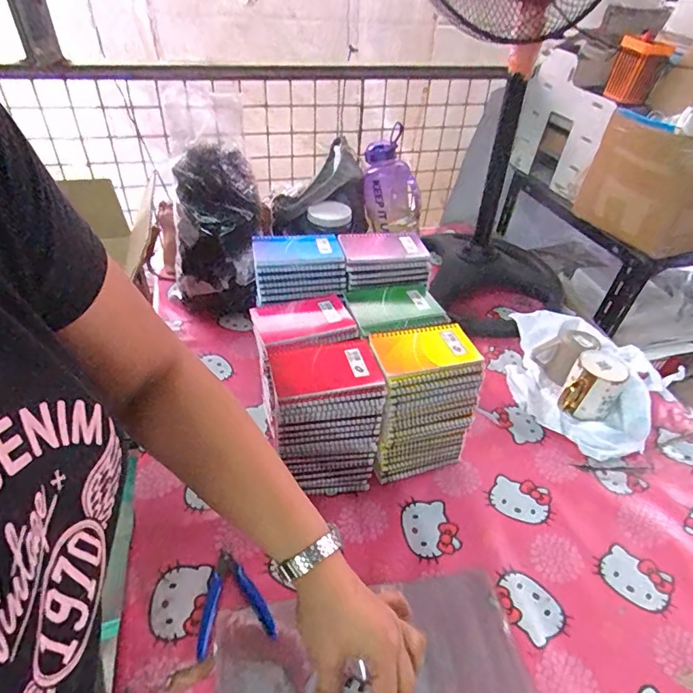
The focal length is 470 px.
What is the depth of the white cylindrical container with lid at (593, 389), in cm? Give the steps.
Edge pixels: (610, 355), (575, 419)
Actual span ≈ 12.3 cm
Apparent span = √((610 − 575)² + (419 − 355)²) = 73 px
Distance from the camera = focal length × actual span / apparent span = 470 × 12.3 / 73 = 79.2 cm
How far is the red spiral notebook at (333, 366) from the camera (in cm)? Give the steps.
Edge pixels: (270, 377), (378, 363)
Actual span ≈ 13.7 cm
Apparent span = √((378 − 270)² + (377 − 363)²) = 109 px
Distance from the camera = focal length × actual span / apparent span = 470 × 13.7 / 109 = 59.1 cm
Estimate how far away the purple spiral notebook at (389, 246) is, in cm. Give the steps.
Edge pixels: (341, 248), (424, 245)
Actual span ≈ 13.1 cm
Apparent span = √((424 − 341)² + (248 − 245)²) = 83 px
Distance from the camera = focal length × actual span / apparent span = 470 × 13.1 / 83 = 74.2 cm
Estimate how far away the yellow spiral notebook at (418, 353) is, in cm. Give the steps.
Edge pixels: (376, 359), (473, 343)
Actual span ≈ 13.0 cm
Apparent span = √((473 − 376)² + (359 − 343)²) = 98 px
Distance from the camera = focal length × actual span / apparent span = 470 × 13.0 / 98 = 62.3 cm
